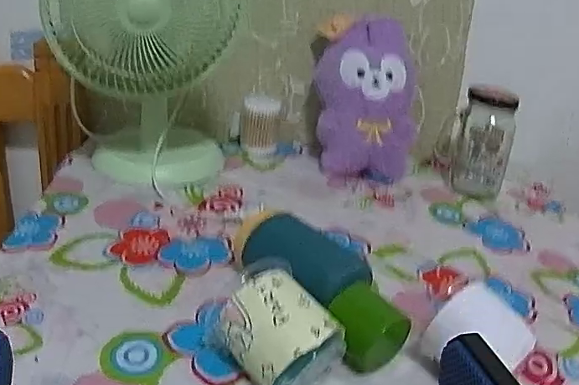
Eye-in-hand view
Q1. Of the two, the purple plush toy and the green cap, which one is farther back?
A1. the purple plush toy

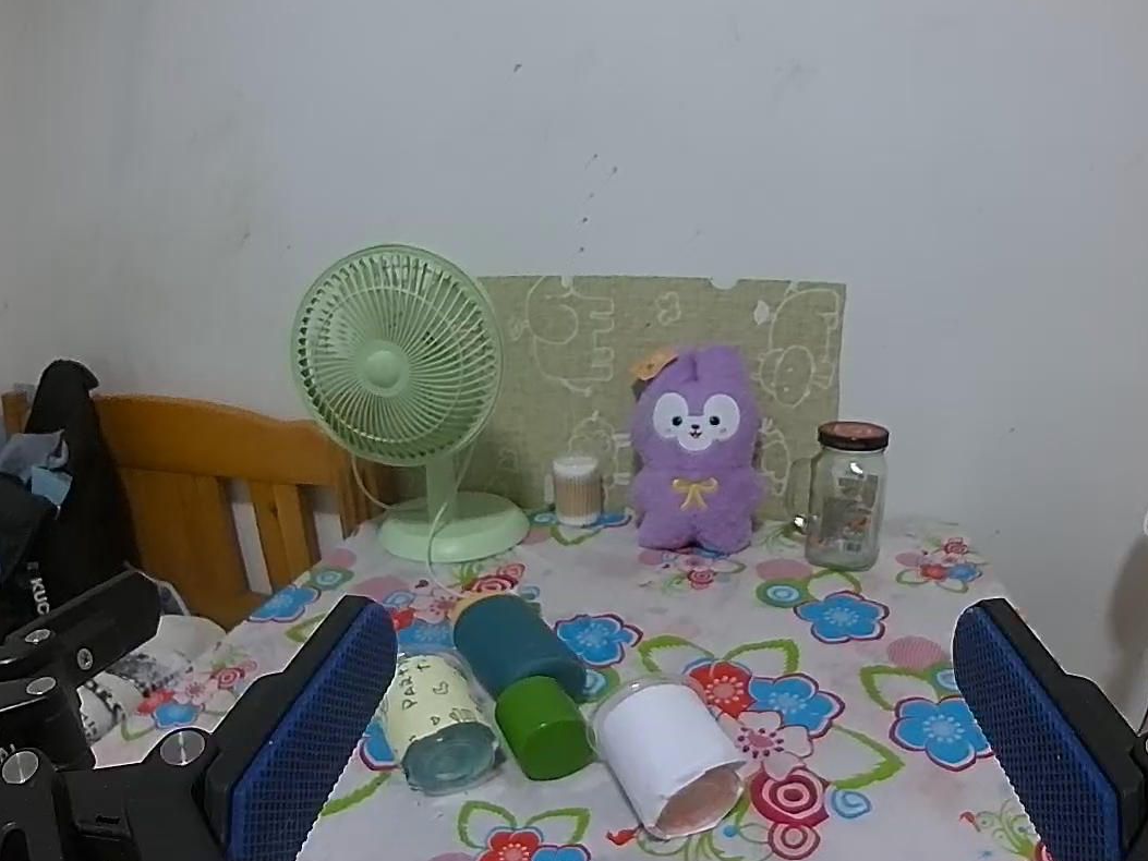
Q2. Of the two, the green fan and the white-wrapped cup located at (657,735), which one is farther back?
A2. the green fan

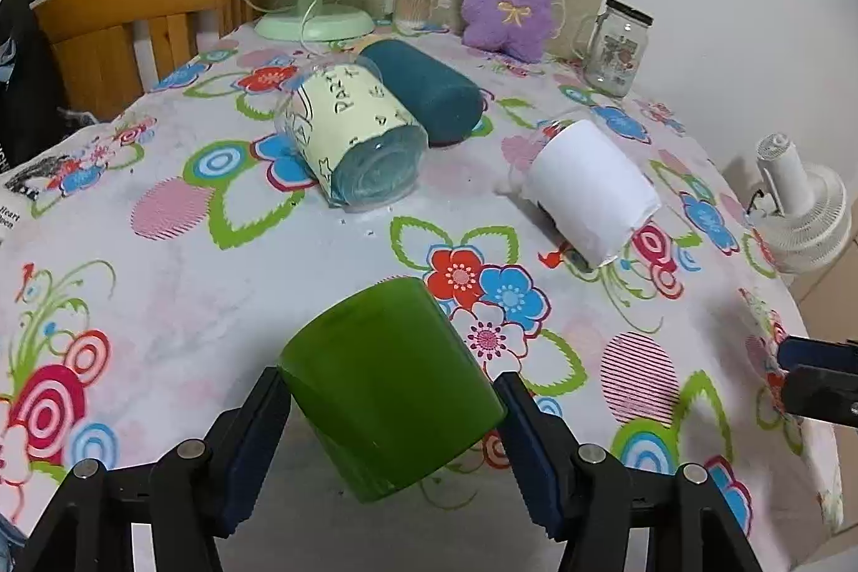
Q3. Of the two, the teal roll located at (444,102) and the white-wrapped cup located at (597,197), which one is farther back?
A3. the teal roll

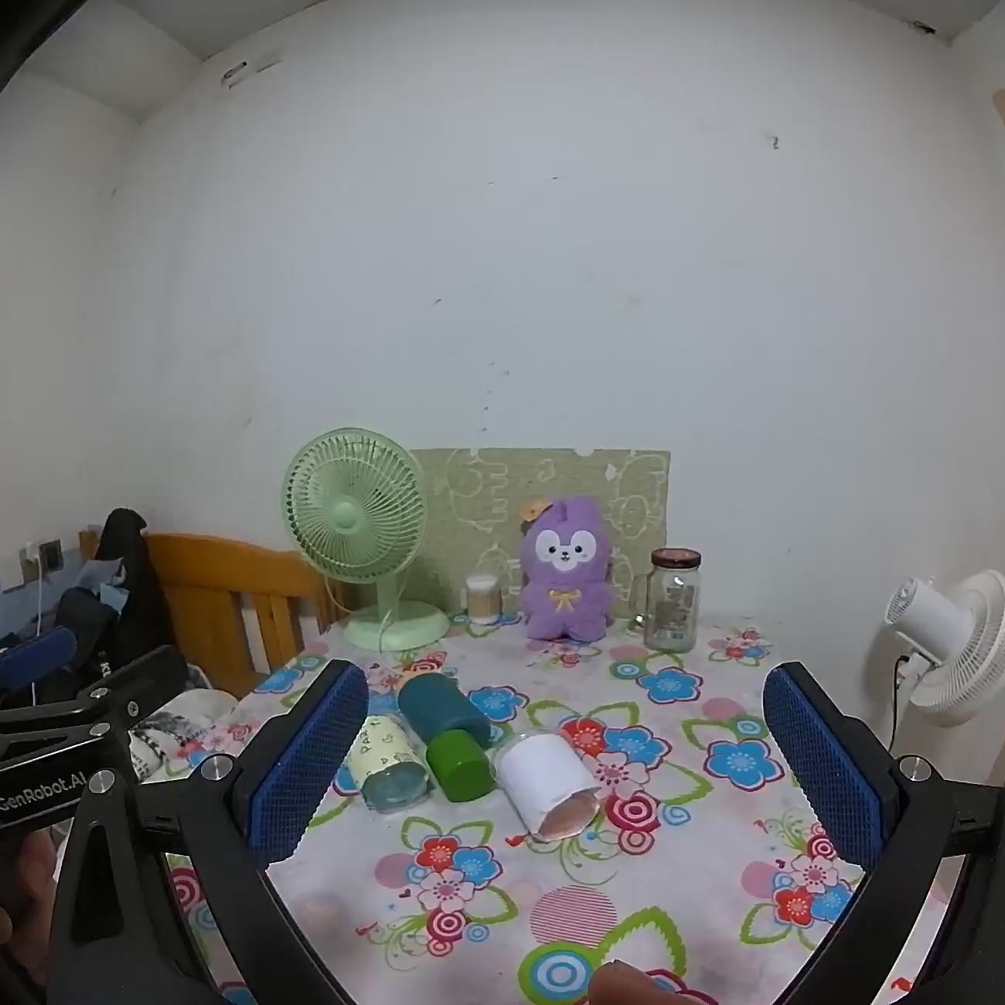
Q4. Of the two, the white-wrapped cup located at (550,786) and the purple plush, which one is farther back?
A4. the purple plush

